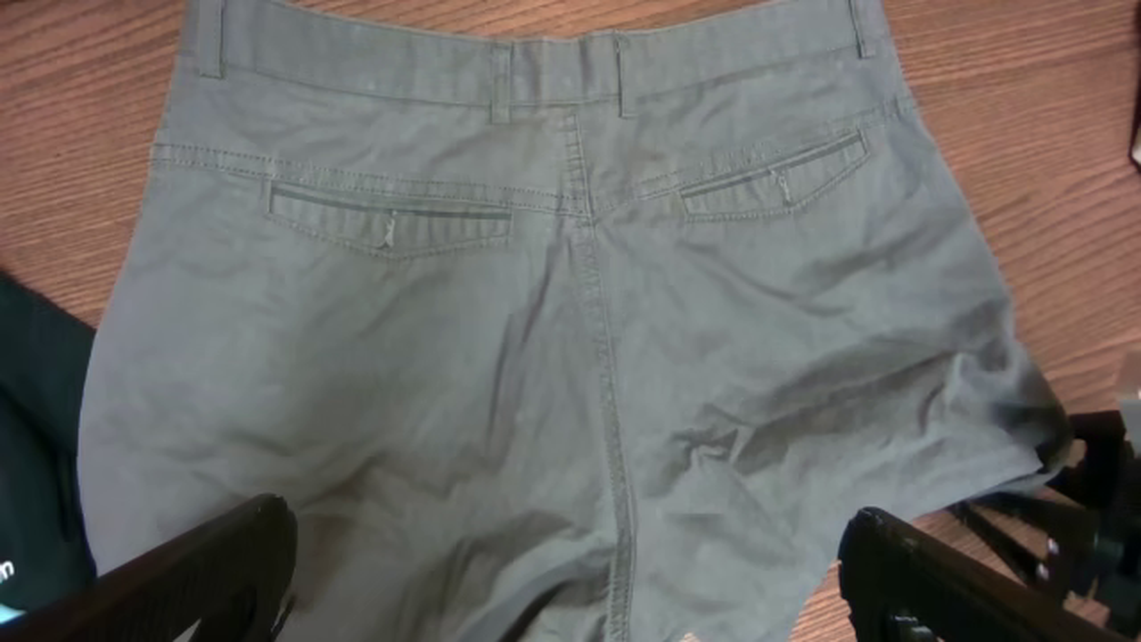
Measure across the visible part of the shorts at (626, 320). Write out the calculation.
Real size ≈ 53.6 cm
Edge pixels: (104, 320), (1011, 320)
Size in the image = 1011 − 104 = 907 px
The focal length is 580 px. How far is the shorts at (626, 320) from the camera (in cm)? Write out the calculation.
Distance from the camera = focal length × real size ÷ size in the image = 580 × 53.6 ÷ 907 = 34.3 cm
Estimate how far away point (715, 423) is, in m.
0.349
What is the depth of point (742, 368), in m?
0.357
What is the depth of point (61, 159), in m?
0.304
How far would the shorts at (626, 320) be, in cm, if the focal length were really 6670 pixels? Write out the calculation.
Distance from the camera = focal length × real size ÷ size in the image = 6670 × 53.6 ÷ 907 = 394.2 cm
